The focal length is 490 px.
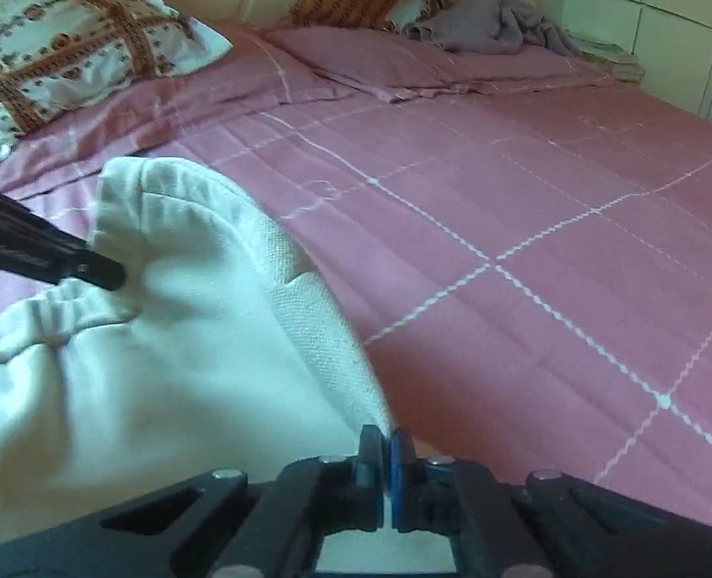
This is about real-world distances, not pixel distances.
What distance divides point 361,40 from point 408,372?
2.330ft

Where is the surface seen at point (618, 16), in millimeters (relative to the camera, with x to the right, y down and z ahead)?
(877, -962, 1317)

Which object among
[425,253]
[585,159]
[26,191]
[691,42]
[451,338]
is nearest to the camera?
[451,338]

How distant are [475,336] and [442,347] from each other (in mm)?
25

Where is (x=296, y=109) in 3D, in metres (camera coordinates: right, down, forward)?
(-0.080, -0.238, 0.618)

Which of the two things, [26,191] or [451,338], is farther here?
[26,191]

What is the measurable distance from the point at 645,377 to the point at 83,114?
687 mm

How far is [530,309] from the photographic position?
33.5cm

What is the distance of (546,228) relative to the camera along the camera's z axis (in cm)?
41.3

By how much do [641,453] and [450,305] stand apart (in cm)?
16.4

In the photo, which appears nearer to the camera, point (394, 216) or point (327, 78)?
point (394, 216)

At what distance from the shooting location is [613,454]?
24.3cm

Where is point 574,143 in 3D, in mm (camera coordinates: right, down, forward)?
(292, -203, 599)

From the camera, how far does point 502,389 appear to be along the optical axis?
0.28 metres

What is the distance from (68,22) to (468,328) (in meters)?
0.68

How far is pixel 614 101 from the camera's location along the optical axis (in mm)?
818

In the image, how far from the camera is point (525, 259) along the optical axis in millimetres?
379

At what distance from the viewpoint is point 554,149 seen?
1.852 ft

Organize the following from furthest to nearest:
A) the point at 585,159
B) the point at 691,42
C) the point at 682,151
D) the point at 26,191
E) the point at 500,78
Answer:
the point at 691,42 → the point at 500,78 → the point at 682,151 → the point at 585,159 → the point at 26,191

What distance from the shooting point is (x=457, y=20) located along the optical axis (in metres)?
0.95

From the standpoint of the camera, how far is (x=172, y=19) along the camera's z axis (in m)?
0.61

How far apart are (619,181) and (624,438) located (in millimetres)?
371

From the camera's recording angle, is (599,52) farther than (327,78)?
Yes
